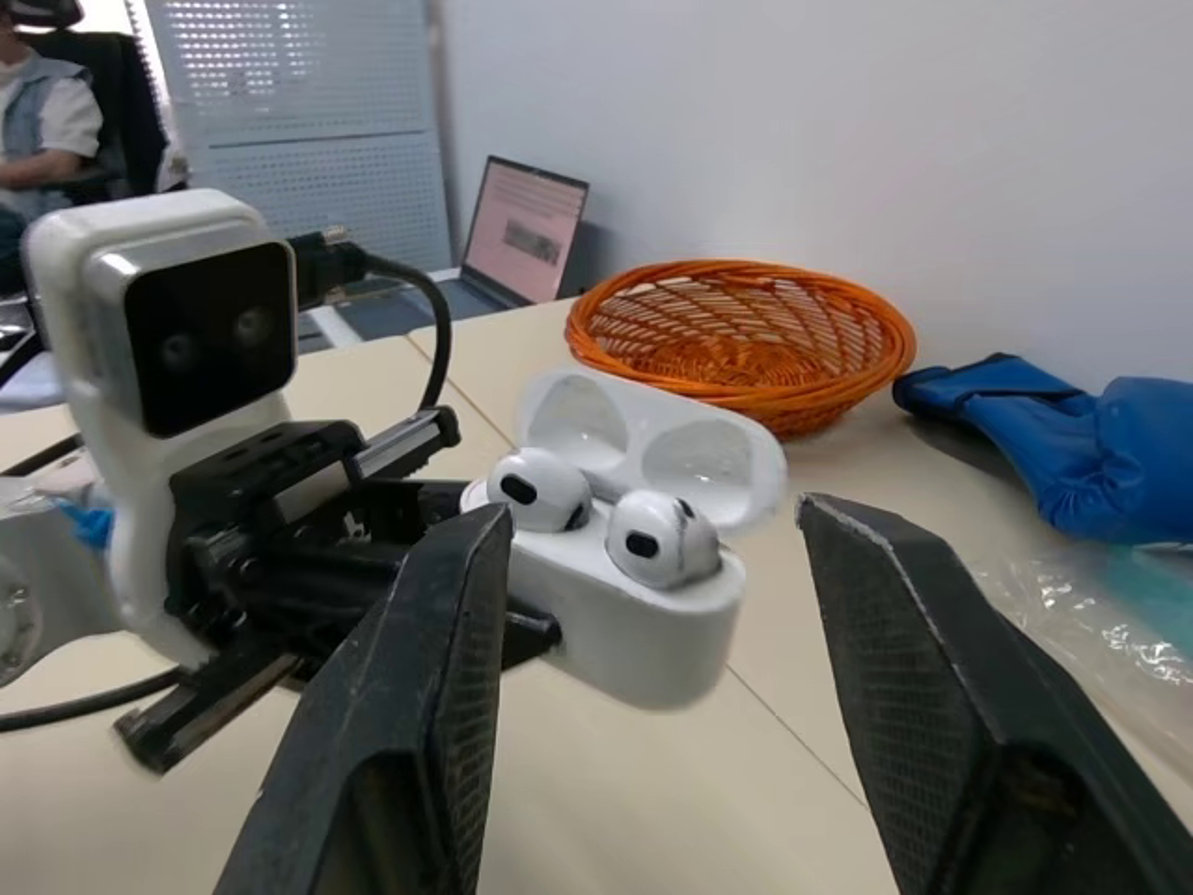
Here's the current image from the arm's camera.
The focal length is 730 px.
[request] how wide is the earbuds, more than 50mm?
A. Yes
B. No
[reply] B. No
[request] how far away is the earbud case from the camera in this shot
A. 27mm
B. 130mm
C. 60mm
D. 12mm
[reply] B. 130mm
